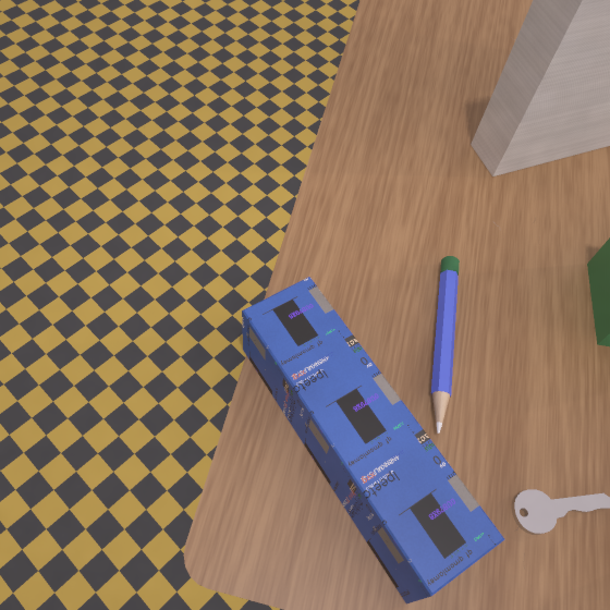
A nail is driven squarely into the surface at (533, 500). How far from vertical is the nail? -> 0 deg
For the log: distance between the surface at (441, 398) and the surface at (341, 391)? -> 65 millimetres
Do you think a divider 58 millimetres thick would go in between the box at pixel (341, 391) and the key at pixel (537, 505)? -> No
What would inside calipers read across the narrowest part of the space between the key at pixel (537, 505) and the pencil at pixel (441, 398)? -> 44 millimetres
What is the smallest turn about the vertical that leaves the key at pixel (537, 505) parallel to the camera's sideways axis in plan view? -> 16 deg
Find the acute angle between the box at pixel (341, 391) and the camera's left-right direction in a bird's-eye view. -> 57 deg
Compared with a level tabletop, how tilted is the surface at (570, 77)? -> 90 deg
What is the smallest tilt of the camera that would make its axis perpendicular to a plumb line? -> 60 deg
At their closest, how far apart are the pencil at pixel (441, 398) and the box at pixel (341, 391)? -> 20 millimetres
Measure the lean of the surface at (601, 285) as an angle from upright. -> 0 deg
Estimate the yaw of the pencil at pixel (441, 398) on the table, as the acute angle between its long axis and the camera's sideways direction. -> 80 deg
